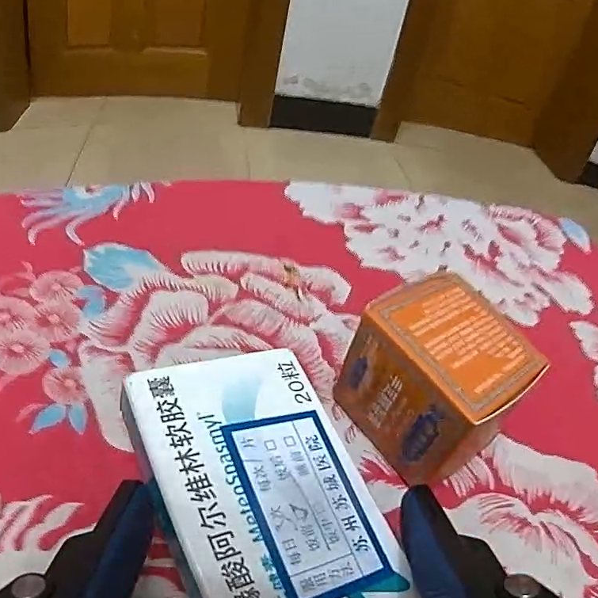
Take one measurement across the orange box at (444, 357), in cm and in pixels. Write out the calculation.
True span ≈ 5.9 cm
Edge pixels: (366, 434), (495, 309)
Span in pixels = √((495 - 366)² + (434 - 309)²) = 180 px
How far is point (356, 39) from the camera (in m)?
1.248
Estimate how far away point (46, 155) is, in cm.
123.1
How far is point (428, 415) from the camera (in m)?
0.132
